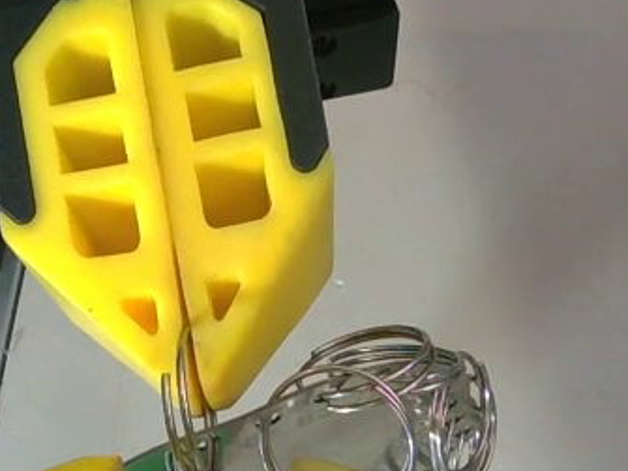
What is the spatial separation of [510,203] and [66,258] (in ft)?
1.21

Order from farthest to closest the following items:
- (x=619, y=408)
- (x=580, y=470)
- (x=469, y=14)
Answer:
(x=469, y=14) > (x=619, y=408) > (x=580, y=470)

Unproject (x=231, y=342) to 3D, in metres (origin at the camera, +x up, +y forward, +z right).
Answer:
(-0.015, 0.104, -0.012)

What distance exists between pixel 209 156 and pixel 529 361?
299mm

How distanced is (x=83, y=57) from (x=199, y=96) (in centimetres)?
2.0

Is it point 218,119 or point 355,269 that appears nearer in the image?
point 218,119

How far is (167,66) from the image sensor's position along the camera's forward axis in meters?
0.11

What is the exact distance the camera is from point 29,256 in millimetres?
102

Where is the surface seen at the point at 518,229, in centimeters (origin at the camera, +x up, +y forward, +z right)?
(0.3, 42.7, 11.0)

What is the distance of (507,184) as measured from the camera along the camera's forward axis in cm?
45.0

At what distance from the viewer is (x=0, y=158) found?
0.345 feet

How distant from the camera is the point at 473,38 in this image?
54.3cm

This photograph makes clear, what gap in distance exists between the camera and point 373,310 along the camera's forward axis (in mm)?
379

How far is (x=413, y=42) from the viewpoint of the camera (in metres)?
0.53

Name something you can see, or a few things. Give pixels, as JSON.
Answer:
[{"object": "keyring", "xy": [184, 417]}]

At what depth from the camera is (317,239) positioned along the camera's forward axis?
111mm

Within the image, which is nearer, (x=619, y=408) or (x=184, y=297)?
(x=184, y=297)

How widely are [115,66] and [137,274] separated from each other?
3.1cm
